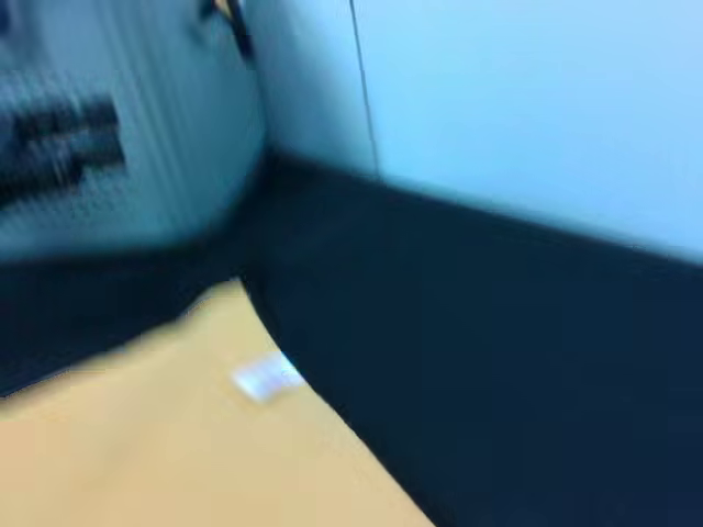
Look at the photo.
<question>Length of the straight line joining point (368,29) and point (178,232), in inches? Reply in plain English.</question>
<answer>Estimated: 8.3 inches.</answer>
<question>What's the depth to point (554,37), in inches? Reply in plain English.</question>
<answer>The depth is 14.9 inches.</answer>
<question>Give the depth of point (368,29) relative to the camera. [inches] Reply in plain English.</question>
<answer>Depth: 19.0 inches.</answer>
